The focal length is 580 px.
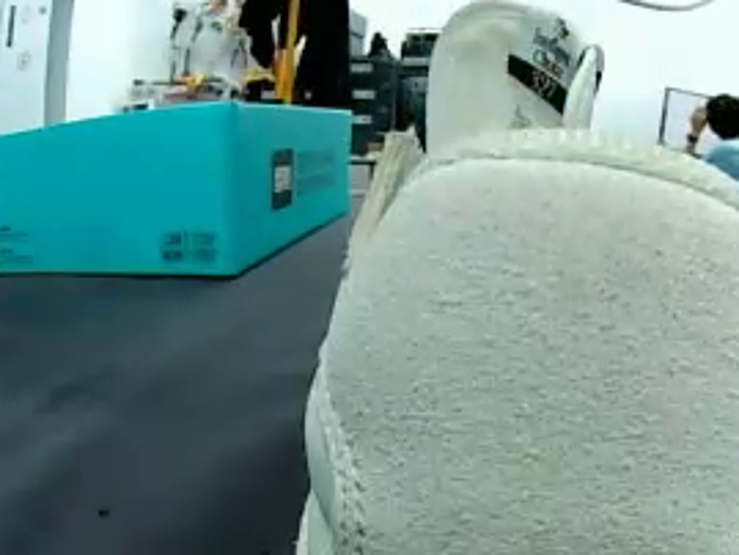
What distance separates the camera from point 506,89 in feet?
0.546

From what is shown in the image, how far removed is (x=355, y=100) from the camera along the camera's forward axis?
277.7 cm

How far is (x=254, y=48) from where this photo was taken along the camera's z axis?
2.407 meters

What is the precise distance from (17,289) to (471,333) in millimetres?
526

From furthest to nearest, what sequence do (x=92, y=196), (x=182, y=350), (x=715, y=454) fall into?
(x=92, y=196) → (x=182, y=350) → (x=715, y=454)

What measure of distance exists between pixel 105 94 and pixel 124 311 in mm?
3446

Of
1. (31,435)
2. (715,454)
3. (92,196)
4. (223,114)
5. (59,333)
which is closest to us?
(715,454)

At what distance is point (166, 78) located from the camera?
134.93 inches

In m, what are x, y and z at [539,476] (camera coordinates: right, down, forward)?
(0.016, 0.019, 0.050)

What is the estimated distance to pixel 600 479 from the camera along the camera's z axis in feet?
0.159

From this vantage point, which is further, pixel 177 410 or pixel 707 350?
pixel 177 410

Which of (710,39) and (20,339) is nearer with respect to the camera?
(20,339)

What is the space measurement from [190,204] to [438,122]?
0.332 metres

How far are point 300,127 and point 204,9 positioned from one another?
324.6 centimetres

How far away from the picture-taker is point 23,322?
1.230ft

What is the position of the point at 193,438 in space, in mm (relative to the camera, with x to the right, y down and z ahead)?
(-75, 63, 227)

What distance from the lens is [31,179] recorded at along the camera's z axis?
1.596ft

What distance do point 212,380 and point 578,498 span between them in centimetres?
25.6

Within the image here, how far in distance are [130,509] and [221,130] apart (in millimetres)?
321

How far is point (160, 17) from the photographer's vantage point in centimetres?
334.2

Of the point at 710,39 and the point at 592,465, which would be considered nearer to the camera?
the point at 592,465

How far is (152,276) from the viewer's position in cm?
48.4

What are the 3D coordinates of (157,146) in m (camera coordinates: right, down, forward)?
(-0.177, -0.110, 0.450)
